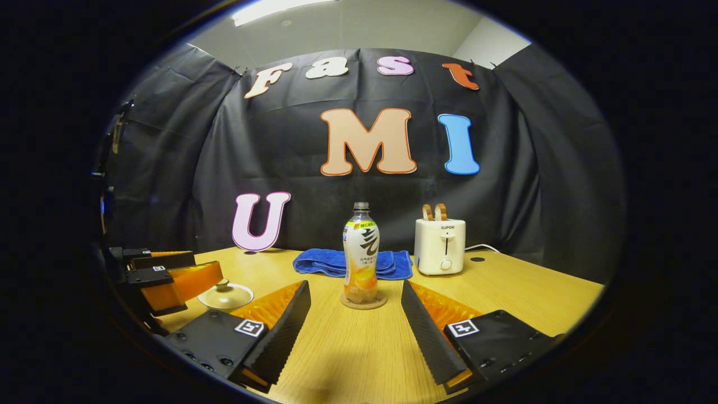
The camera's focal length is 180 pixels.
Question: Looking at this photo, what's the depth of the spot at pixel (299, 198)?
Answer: 700 millimetres

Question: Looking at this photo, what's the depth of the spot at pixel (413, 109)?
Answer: 633 millimetres

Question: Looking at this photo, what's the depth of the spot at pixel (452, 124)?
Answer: 605 millimetres

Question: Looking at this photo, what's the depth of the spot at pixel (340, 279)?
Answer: 433 millimetres

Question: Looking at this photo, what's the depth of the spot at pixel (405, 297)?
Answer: 131 millimetres

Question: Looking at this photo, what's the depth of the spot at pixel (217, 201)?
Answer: 647 millimetres

